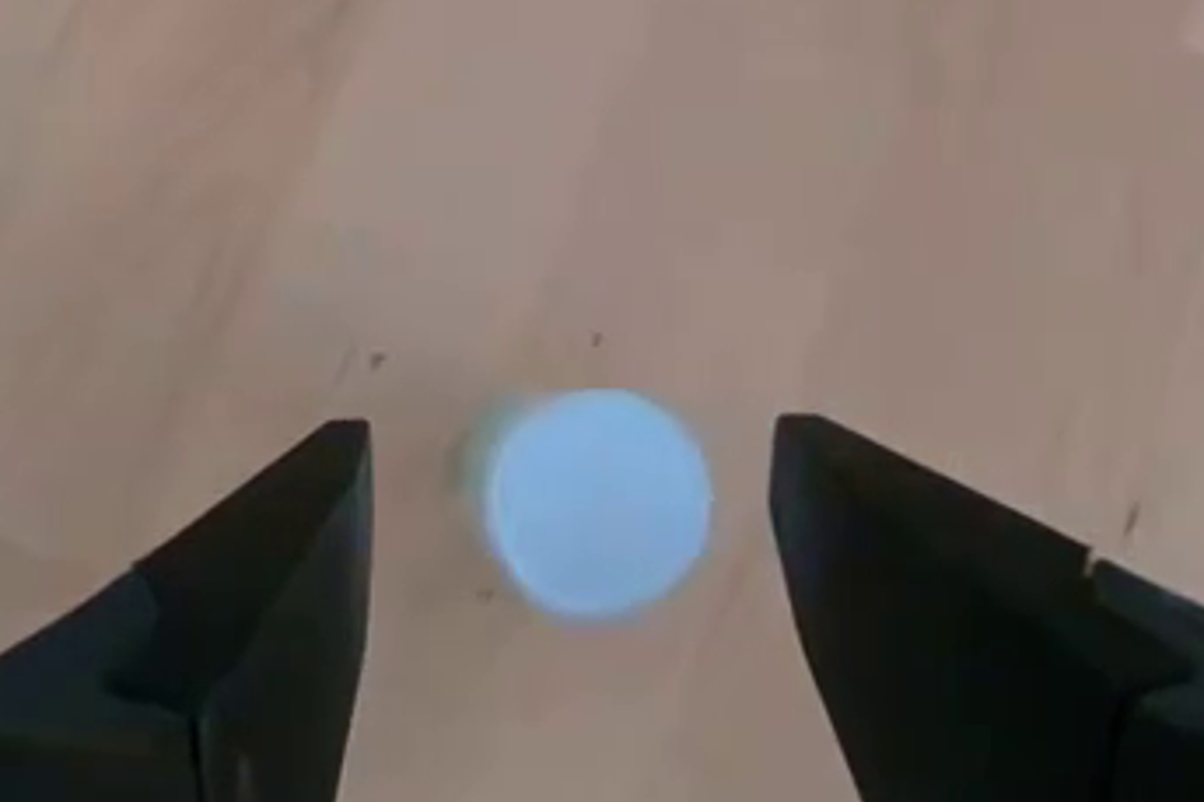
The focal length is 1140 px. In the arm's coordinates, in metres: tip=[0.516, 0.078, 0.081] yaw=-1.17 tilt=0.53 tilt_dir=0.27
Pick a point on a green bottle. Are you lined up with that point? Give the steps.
Green bottle: pixel (596, 502)
Where the gripper would land: (564, 478)
Gap right in the image ≈ 0.004 m
Gap up in the image ≈ -0.003 m
Image right, in the arm's axes = (cos(yaw), sin(yaw)) = (cos(-1.17), sin(-1.17)) = (0.390, -0.921)
Image up, in the arm's axes = (-sin(yaw), cos(yaw)) = (0.921, 0.390)
Move = gap right × image right + gap up × image up = 0.004 × (0.390, -0.921) + (-0.003) × (0.921, 0.390) = (-0.001, -0.005) m
Target = tip + move = (0.516, 0.078) + (-0.001, -0.005) = (0.515, 0.073) m
Distance to move = √((-0.001)² + (-0.005)²) = 0.005 m
Lined up (within 0.02 m)? 0.005 < 0.02, so yes
